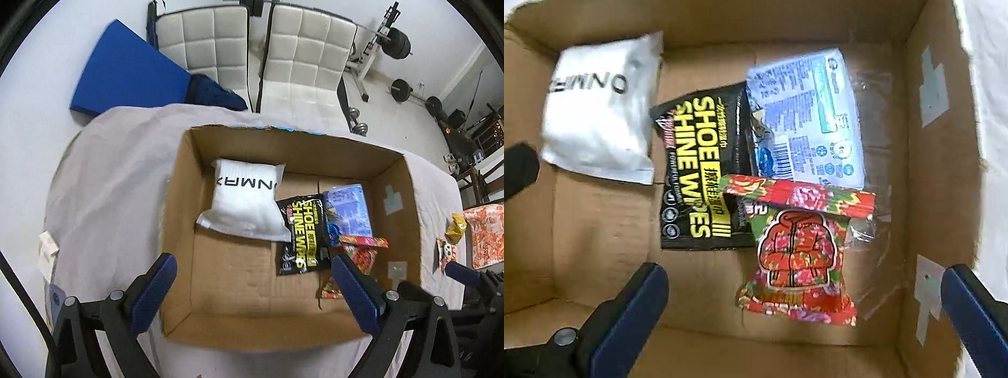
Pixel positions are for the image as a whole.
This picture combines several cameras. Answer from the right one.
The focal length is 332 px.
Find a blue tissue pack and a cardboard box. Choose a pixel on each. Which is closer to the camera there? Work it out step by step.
Blue tissue pack: at (805, 124), depth: about 20.5 cm
Cardboard box: at (940, 106), depth: about 17.6 cm
Compare the depths: 17.6 < 20.5
Closer to the camera: cardboard box
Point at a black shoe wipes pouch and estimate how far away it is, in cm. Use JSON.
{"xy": [698, 172], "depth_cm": 23.2}
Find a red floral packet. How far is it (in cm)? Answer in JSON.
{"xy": [800, 263], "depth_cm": 19.6}
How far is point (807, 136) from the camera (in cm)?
20.5
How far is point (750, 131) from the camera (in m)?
0.232
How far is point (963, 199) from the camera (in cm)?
14.7
